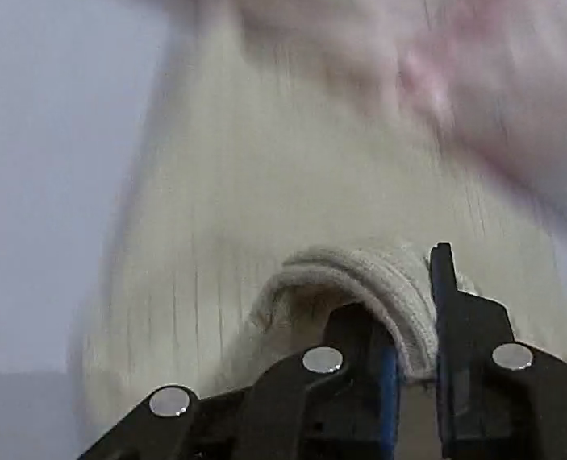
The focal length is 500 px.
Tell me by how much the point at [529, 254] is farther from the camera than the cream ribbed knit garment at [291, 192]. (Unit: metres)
~0.187 m.
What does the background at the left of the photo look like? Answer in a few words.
A plain, pale bluish-grey surface
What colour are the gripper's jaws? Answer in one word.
Black
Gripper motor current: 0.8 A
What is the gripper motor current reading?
0.8 A
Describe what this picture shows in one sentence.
A black gripper holds the folded edge of a cream ribbed fabric item, with a blurry pinkish shape, possibly a hand or arm, near the top.
